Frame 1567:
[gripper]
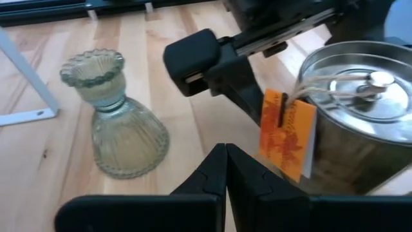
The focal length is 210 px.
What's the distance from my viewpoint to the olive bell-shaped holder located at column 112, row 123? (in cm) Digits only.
16.3

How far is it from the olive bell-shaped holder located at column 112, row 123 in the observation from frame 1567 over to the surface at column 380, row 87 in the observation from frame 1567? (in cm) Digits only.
17.6

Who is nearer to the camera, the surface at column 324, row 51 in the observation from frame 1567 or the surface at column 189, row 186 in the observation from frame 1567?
surface at column 189, row 186 in the observation from frame 1567

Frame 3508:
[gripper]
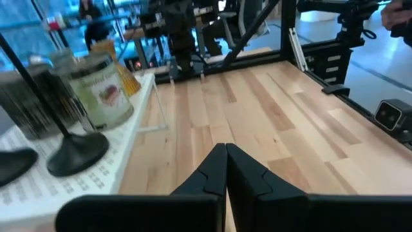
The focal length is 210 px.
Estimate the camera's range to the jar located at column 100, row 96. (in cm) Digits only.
27.5

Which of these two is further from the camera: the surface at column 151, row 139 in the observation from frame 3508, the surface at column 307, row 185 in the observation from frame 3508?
surface at column 151, row 139 in the observation from frame 3508

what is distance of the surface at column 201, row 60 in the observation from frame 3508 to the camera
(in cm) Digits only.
79.3

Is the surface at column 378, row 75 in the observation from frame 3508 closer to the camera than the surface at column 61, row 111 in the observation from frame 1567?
no

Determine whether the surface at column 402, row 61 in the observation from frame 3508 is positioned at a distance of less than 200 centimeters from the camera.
no

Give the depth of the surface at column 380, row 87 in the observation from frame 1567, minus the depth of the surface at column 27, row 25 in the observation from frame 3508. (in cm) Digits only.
-342.0

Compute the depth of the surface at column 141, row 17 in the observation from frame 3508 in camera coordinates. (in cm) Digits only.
50.9

